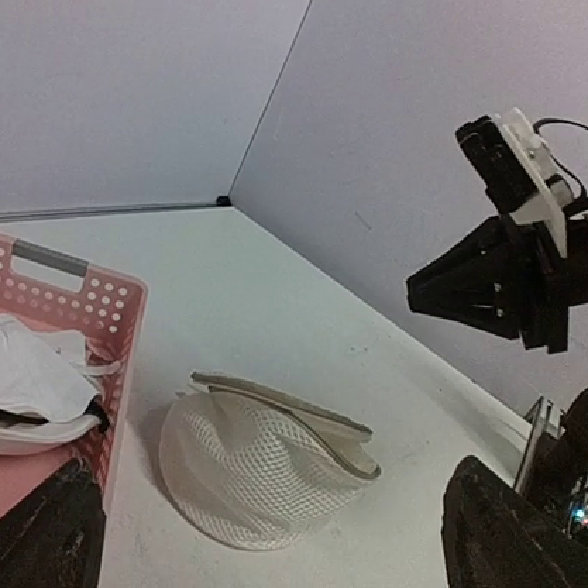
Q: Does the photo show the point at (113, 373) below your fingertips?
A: no
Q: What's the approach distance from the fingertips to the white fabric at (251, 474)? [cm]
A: 15.0
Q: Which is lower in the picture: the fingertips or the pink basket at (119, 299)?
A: the fingertips
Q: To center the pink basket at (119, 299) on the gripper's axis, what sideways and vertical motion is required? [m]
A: left by 0.156, down by 0.159
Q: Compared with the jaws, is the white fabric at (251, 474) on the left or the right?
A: left
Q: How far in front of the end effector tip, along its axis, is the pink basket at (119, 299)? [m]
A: 0.326
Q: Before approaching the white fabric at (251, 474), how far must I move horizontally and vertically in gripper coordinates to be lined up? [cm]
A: left by 1.8, down by 19.3
